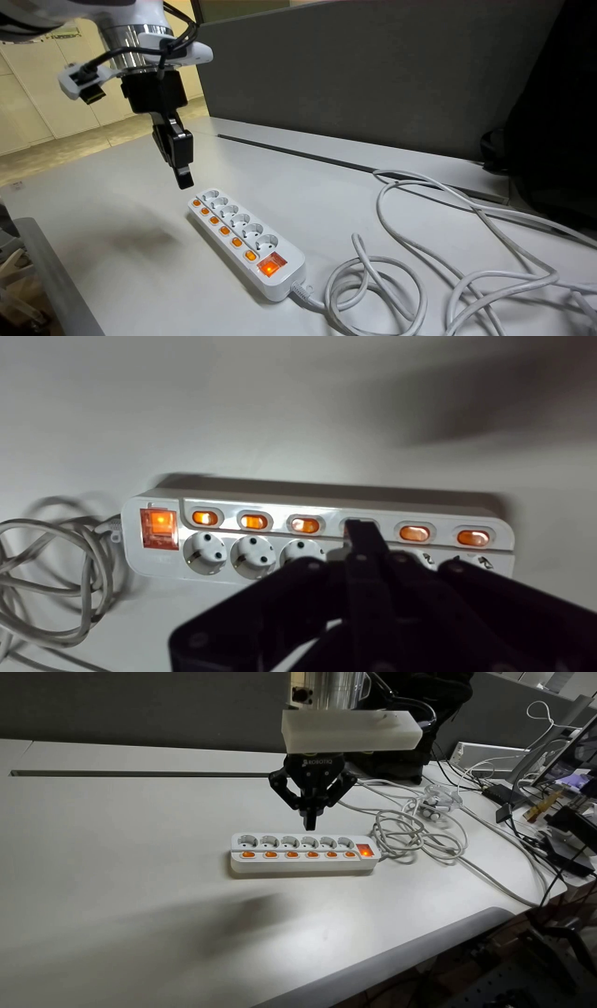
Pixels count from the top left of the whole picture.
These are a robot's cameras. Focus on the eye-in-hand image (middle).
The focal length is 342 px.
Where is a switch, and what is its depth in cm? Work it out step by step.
Location: (414, 532)
Edge pixels: (399, 534), (429, 534)
Span in pixels = 429 - 399 = 30 px
Real span ≈ 2.2 cm
Distance = focal length · real span / span in pixels = 342 · 2.2 / 30 = 25.1 cm
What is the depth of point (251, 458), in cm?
29.8
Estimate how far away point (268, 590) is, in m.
0.106
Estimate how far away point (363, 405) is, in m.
0.275
